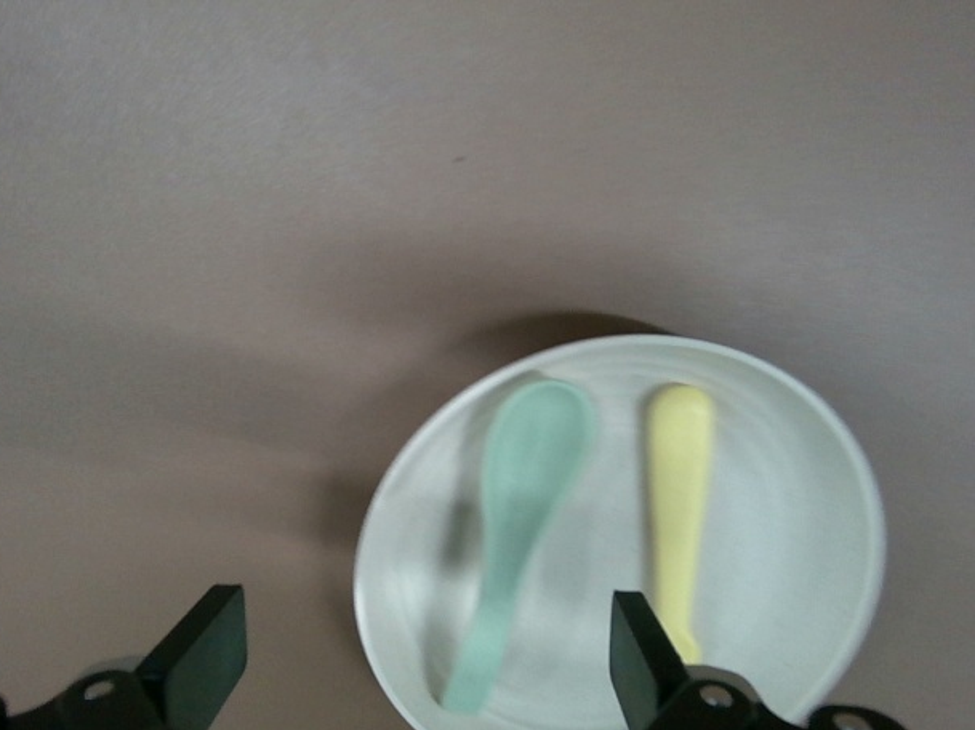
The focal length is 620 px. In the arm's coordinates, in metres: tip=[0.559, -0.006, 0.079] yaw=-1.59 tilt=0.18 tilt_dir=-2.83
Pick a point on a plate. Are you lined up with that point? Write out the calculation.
Plate: pixel (794, 535)
Where the gripper would land: (429, 497)
Offset right in the image ≈ 0.150 m
Offset up in the image ≈ -0.024 m
Image right, in the arm's axes = (cos(yaw), sin(yaw)) = (cos(-1.59), sin(-1.59)) = (-0.019, -1.000)
Image up, in the arm's axes = (-sin(yaw), cos(yaw)) = (1.000, -0.019)
Move = offset right × image right + offset up × image up = 0.150 × (-0.019, -1.000) + (-0.024) × (1.000, -0.019) = (-0.027, -0.150) m
New position = tip + move = (0.559, -0.006) + (-0.027, -0.150) = (0.532, -0.156) m
Distance to move = √((-0.027)² + (-0.150)²) = 0.152 m
Lined up (within 0.02 m)? 0.152 ≥ 0.02, so no
